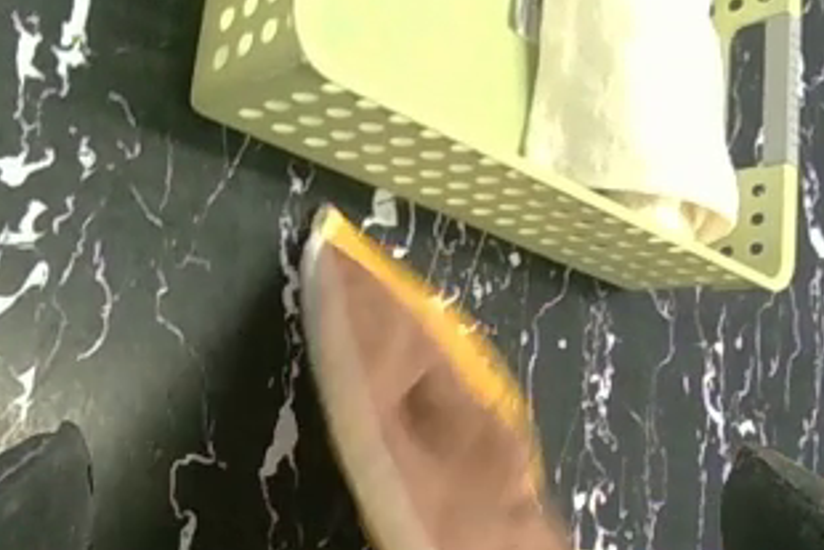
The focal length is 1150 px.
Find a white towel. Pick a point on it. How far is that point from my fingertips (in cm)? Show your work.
Where the fingertips would meet: at (397, 449), depth ~ 14.9 cm
White towel: at (633, 104), depth ~ 51.3 cm
Forward = object depth - fingertip depth = 51.3 - 14.9 = 36.4 cm
Right of the fingertips ~ 10.1 cm
Down from the fingertips ~ -10.7 cm
Distance = sqrt(forward**2 + right**2 + down**2) = sqrt(36.4**2 + 10.1**2 + (-10.7)**2) = 39.3 cm
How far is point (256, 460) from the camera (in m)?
0.419
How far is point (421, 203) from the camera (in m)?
0.477
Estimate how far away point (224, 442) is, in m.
0.410
